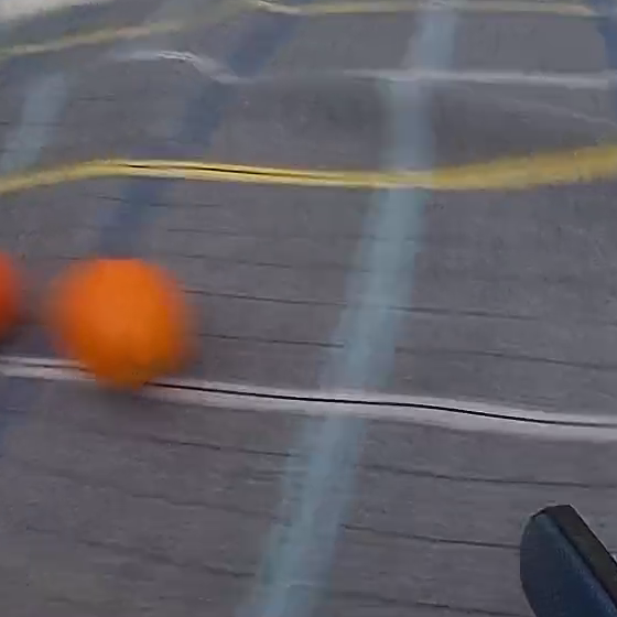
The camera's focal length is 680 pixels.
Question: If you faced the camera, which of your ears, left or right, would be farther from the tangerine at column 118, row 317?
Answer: left

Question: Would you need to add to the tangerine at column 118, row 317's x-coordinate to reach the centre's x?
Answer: yes

